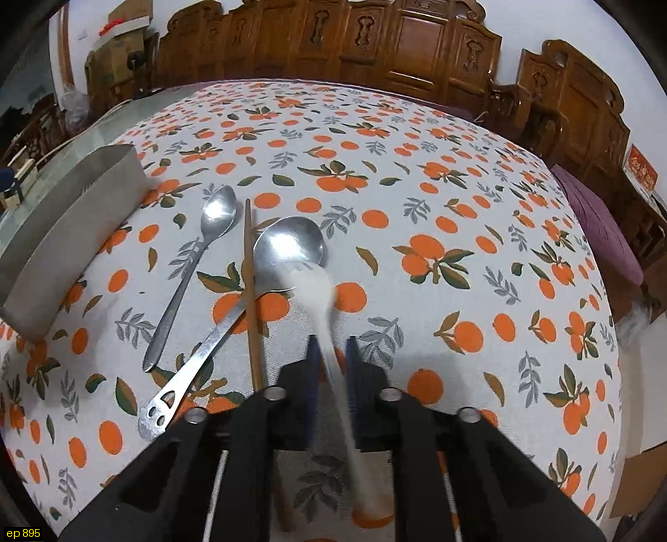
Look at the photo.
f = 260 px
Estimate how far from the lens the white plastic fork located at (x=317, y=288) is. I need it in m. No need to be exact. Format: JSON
{"estimate_m": 0.15}
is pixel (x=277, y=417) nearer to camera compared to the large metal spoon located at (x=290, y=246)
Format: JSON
{"estimate": true}
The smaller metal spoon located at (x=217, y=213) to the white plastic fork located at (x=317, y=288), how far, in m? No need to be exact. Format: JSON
{"estimate_m": 0.09}
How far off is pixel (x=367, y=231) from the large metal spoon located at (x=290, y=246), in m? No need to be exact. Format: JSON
{"estimate_m": 0.06}
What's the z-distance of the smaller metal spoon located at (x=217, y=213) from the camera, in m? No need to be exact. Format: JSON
{"estimate_m": 0.16}
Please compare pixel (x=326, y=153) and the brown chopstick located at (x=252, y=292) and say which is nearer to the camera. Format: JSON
{"estimate": "brown chopstick located at (x=252, y=292)"}
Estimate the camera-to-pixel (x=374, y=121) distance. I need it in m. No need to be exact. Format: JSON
{"estimate_m": 0.32}
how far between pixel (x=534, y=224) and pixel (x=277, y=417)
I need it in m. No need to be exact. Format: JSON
{"estimate_m": 0.31}
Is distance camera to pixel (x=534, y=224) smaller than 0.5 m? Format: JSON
{"estimate": true}
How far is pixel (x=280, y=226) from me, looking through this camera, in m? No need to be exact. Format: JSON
{"estimate_m": 0.15}
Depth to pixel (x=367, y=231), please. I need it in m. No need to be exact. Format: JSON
{"estimate_m": 0.18}
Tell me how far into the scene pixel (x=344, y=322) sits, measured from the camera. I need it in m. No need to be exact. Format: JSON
{"estimate_m": 0.14}
